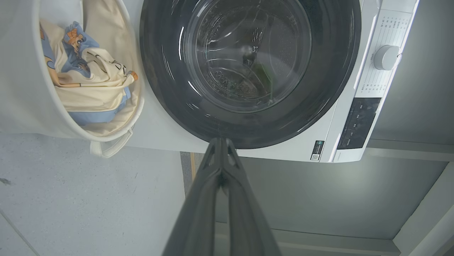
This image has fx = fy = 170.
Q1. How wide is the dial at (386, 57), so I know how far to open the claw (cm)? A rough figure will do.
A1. 5 cm

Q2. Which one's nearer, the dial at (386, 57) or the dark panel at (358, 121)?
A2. the dial

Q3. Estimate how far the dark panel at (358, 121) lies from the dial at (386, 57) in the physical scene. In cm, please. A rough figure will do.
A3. 17 cm

